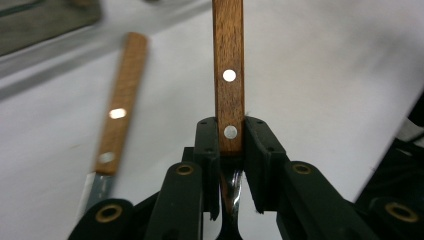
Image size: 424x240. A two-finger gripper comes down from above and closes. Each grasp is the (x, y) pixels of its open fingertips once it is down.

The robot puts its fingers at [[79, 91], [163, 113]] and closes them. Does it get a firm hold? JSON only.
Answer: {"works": true}

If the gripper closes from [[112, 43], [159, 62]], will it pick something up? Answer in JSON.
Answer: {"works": true}

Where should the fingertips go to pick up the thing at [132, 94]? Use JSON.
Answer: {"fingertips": [[92, 99], [150, 111]]}

